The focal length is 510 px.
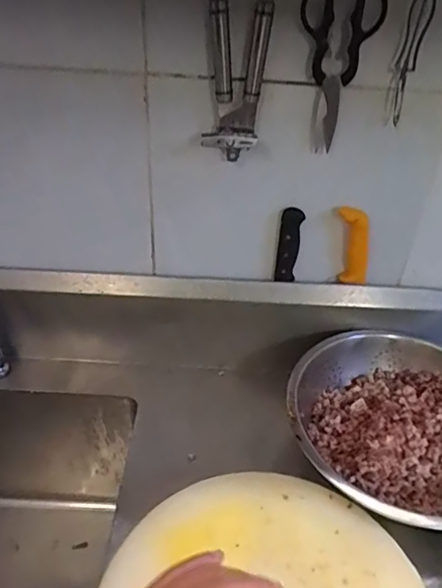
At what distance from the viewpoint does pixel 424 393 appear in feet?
2.63

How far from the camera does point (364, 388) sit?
0.83 metres

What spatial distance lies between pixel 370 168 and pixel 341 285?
202 millimetres

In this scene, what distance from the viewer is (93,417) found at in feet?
3.08

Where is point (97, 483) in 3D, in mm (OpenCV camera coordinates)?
(-264, 404, 1078)

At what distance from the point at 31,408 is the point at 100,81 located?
595mm

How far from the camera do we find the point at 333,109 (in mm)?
644

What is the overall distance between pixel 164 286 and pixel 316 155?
1.033 ft

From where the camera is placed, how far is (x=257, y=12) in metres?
0.56

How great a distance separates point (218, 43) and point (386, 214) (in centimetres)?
36.1

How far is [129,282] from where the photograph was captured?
2.714ft

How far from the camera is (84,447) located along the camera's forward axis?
100.7 cm

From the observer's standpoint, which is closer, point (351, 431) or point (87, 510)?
point (351, 431)

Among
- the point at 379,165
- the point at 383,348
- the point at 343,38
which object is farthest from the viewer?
the point at 383,348

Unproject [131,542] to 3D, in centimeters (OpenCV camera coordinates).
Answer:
(-10.4, 28.9, 58.5)

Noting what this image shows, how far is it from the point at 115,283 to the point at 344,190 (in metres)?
0.39

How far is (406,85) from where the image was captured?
2.030 feet

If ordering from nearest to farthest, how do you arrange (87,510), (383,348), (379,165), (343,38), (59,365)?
1. (343,38)
2. (379,165)
3. (383,348)
4. (59,365)
5. (87,510)

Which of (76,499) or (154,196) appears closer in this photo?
(154,196)

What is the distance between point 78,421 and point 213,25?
712 mm

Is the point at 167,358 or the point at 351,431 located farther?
the point at 167,358

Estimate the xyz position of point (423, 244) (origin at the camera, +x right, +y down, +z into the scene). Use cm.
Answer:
(31.6, -7.8, 79.0)

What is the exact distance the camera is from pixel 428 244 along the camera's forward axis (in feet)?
2.60
